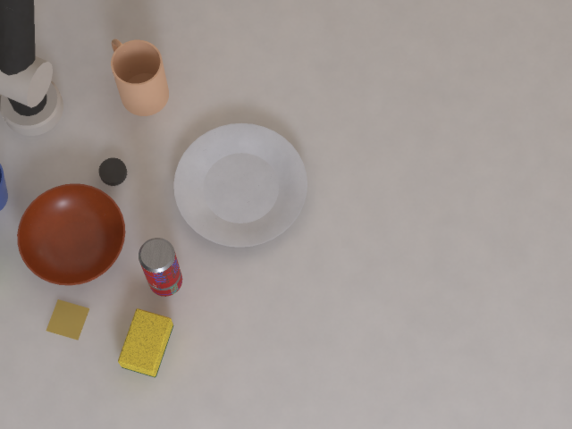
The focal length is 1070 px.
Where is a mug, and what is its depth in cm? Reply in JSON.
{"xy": [139, 69], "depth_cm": 178.1}
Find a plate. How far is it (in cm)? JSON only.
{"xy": [240, 185], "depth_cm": 172.8}
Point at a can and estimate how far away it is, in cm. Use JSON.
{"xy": [160, 266], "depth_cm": 154.4}
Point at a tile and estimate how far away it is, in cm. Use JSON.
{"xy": [68, 319], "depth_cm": 165.1}
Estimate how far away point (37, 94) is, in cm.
166.1
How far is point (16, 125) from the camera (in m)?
1.73
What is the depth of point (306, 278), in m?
1.68
